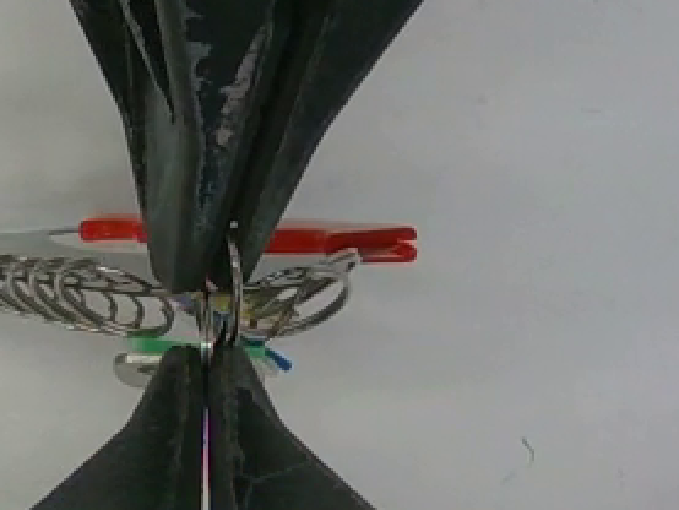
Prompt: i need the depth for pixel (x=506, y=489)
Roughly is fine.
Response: 35 cm

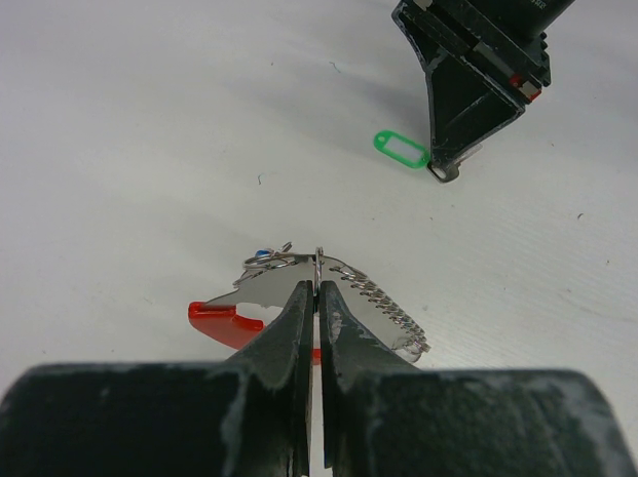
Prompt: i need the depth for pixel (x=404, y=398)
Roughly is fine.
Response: 3 cm

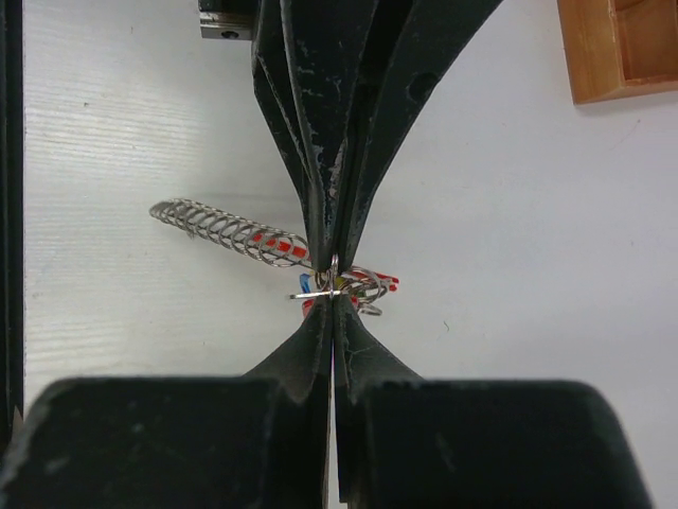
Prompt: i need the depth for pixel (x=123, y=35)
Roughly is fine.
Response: 26 cm

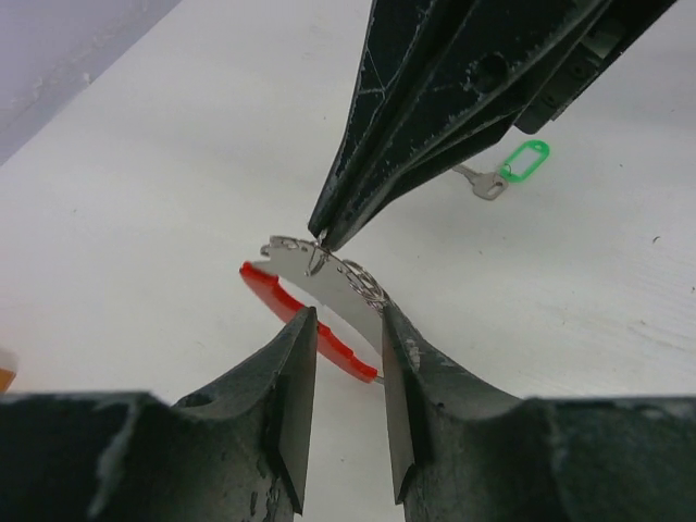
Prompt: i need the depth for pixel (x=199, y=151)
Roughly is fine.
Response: 42 cm

